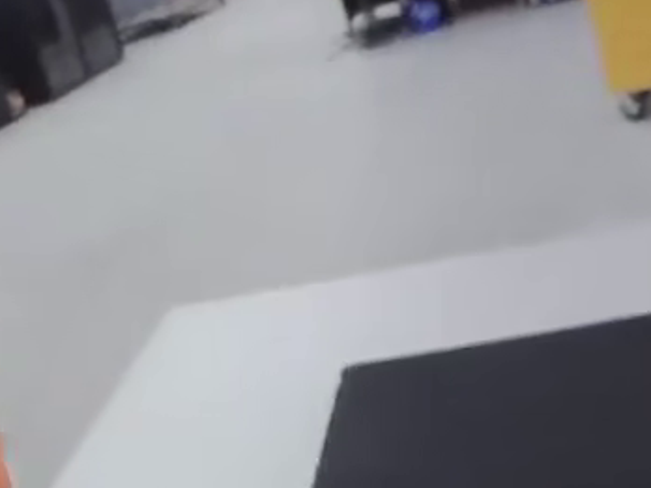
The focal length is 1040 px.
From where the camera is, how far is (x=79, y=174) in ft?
17.160

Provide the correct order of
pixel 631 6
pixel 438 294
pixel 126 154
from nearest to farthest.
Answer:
pixel 438 294, pixel 631 6, pixel 126 154

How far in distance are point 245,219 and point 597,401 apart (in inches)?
122.08

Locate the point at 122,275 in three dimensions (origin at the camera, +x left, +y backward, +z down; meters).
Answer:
(0.715, -3.568, 0.111)

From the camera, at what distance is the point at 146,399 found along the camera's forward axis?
974 mm

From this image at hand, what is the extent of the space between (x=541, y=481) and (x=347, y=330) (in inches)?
14.18

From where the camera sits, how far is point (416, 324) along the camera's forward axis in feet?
3.199

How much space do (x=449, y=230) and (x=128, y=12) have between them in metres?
6.084

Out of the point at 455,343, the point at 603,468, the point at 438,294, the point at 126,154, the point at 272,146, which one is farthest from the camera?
the point at 126,154

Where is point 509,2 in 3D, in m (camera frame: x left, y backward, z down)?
(-1.220, -6.689, -1.618)

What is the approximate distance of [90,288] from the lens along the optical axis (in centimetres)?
353.1

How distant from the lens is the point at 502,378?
0.824m

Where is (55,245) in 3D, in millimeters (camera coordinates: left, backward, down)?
(1124, -4147, 8)

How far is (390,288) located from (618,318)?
0.903 feet

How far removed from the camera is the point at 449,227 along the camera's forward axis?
3208mm

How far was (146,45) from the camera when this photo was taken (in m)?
8.791

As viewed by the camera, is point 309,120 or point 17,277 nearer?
point 17,277

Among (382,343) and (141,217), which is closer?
(382,343)

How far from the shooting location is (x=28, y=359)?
10.063 ft

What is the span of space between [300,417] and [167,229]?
10.359 ft

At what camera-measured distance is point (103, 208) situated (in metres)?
4.454

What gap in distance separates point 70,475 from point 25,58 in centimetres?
676.5

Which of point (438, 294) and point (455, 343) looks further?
point (438, 294)
